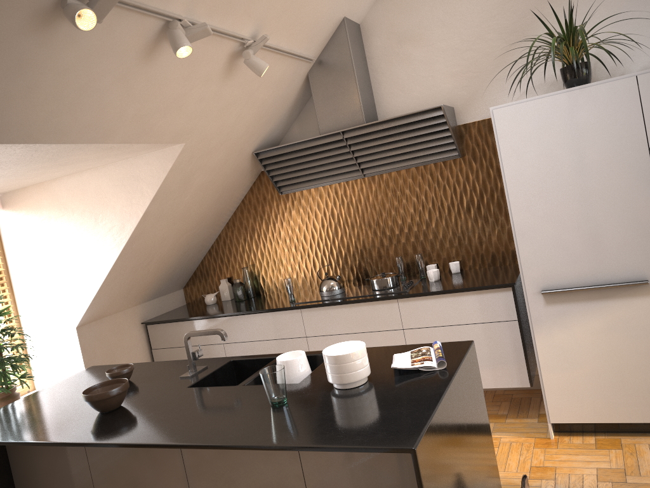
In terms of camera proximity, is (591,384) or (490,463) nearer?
(490,463)

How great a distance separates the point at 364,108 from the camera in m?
4.11

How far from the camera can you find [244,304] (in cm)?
467

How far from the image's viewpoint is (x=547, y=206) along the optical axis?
10.5ft

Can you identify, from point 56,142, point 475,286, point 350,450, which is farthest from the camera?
point 475,286

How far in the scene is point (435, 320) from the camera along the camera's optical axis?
12.3ft

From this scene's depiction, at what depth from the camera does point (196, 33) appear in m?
2.77

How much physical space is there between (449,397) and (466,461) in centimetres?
28

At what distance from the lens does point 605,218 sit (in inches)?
121

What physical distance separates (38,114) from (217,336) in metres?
2.48

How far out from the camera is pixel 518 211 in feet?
10.7

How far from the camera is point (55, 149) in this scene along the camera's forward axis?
9.35ft

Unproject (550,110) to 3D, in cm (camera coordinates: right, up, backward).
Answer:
(126, 61, -313)

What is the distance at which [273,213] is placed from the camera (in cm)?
485

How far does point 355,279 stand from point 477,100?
169 cm

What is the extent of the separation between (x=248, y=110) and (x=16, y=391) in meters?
2.78

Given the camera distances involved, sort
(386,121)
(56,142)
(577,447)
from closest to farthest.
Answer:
1. (56,142)
2. (577,447)
3. (386,121)

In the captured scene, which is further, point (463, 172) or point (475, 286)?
point (463, 172)

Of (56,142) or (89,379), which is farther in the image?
(89,379)

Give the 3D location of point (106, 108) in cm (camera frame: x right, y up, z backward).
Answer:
(-109, 56, -282)

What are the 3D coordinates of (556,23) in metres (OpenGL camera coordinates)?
(1.55, 1.32, -3.77)

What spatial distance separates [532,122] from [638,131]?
1.75 ft

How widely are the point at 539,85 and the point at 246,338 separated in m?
2.84
